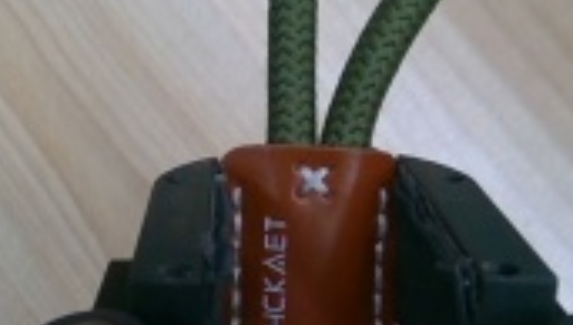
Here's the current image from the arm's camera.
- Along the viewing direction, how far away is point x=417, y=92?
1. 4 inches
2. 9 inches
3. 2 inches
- 2
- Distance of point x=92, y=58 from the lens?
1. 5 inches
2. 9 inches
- 2
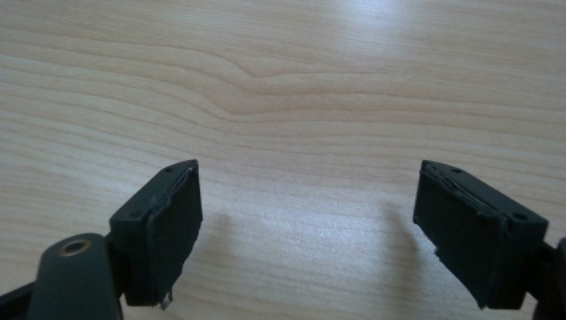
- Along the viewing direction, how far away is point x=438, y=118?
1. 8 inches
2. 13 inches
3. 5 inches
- 3
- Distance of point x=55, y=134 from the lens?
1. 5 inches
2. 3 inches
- 1
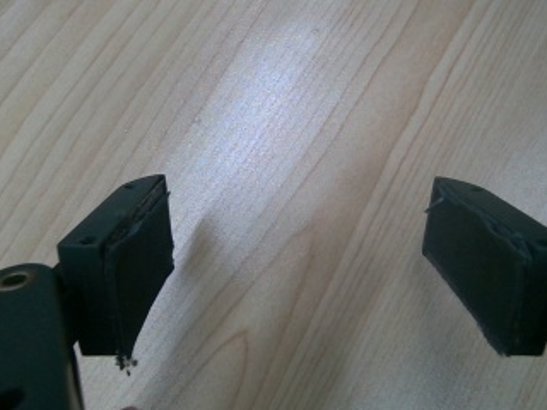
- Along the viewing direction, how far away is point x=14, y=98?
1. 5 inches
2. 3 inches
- 1
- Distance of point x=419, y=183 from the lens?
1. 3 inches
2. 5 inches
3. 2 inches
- 2
